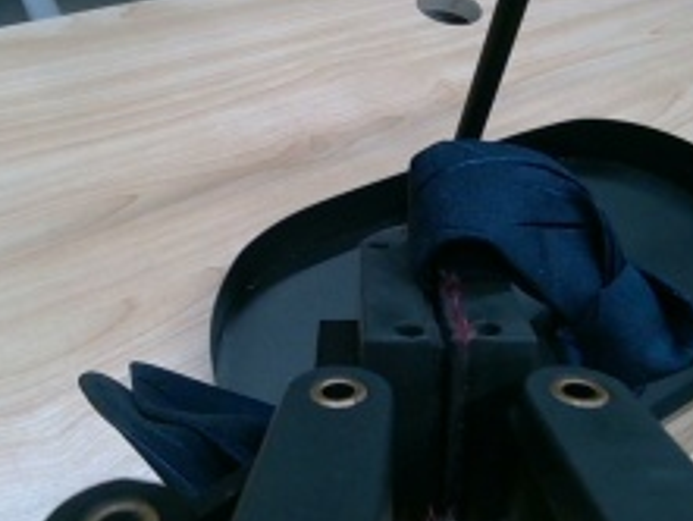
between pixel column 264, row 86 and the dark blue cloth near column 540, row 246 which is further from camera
pixel column 264, row 86
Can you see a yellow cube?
no
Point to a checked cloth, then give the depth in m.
I don't see a checked cloth.
